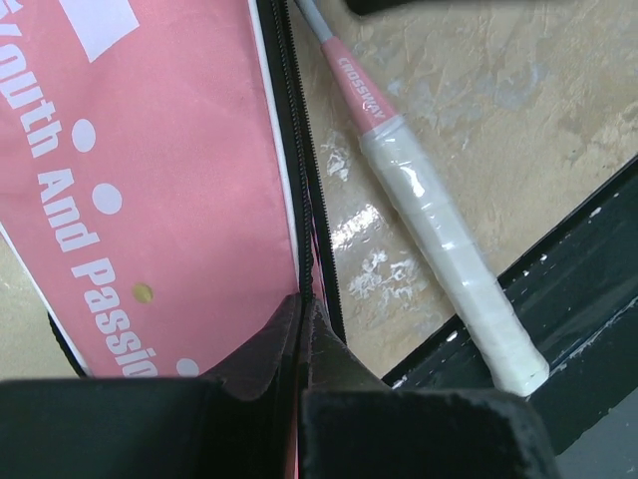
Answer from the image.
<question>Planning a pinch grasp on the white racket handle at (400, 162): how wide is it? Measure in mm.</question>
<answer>About 26 mm</answer>
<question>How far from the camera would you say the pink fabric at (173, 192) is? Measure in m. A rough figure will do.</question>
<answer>About 0.14 m</answer>
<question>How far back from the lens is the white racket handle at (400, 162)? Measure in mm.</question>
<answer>About 185 mm</answer>
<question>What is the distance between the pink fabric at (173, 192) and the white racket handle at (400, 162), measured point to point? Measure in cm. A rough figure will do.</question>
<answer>About 10 cm</answer>
